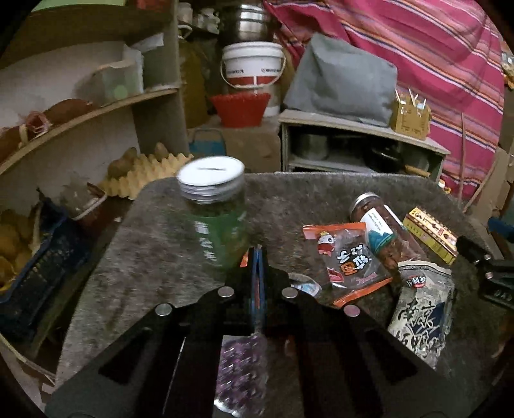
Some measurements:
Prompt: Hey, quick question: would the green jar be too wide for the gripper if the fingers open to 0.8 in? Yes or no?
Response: yes

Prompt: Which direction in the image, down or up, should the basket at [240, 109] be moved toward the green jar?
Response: down

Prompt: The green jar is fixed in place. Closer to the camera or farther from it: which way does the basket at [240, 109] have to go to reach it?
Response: closer

